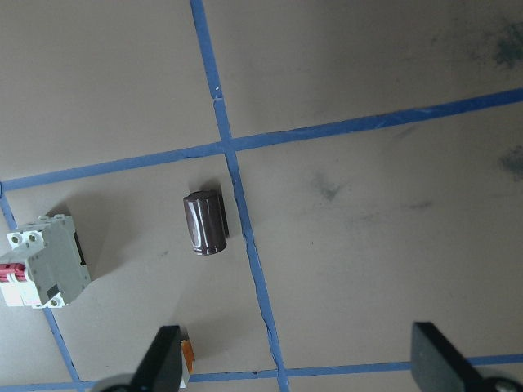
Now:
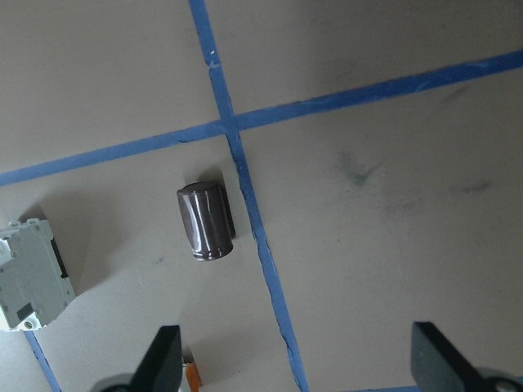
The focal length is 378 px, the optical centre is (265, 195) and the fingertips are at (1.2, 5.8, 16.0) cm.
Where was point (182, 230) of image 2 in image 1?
[185, 229]
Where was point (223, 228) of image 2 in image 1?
[219, 229]
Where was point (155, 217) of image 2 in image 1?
[163, 218]
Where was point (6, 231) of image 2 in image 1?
[39, 224]
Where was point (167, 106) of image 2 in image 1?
[178, 128]
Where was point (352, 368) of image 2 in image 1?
[320, 348]
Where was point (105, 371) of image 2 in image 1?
[112, 347]
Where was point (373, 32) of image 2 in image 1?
[343, 81]
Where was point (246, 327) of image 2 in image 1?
[234, 311]
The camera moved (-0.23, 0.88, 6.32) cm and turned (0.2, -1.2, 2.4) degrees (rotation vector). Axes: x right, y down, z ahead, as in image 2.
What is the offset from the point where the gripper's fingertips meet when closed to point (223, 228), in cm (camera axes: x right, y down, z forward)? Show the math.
Match in image 1: (219, 229)
Lens distortion: small
Corrected for the turn = (219, 229) rotated by (-0.2, 1.2, -2.4) degrees = (228, 232)
Disparity in x = 228 - 223 = 5 px, too small to triangulate
Estimated depth ≈ 26.2 cm
Right of the camera = (x - centre x) × depth / focal length = (223 - 265) × 26.2 / 378 = -2.9 cm
Down from the camera = (y - centre y) × depth / focal length = (228 - 195) × 26.2 / 378 = 2.3 cm
Offset = (right, down, depth) - fingertips = (-2.9, 2.3, 26.2) - (1.2, 5.8, 16.0) = (-4.1, -3.5, 10.2) cm
Would closing now pinch that exact spot? no
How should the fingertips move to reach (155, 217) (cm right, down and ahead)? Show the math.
Match in image 1: (163, 218)
Lens distortion: small
Corrected for the turn = (163, 218) rotated by (-0.2, 1.2, -2.4) degrees = (172, 223)
Disparity in x = 172 - 155 = 17 px
Pixels from centre = 172 - 265 = -93 px
Depth = (focal length × move right - pixels from centre × move ahead) / disparity = (378 × (-0.23) - (-93) × 6.32) / 17 = (-86.94 - (-587.76)) / 17 = 500.82 / 17 = 29.5 cm
Right of the camera = (x - centre x) × depth / focal length = (155 - 265) × 29.5 / 378 = -8.6 cm
Down from the camera = (y - centre y) × depth / focal length = (217 - 195) × 29.5 / 378 = 1.7 cm
Offset = (right, down, depth) - fingertips = (-8.6, 1.7, 29.5) - (1.2, 5.8, 16.0) = (-9.8, -4.1, 13.5) cm
Would closing now pinch that exact spot? no
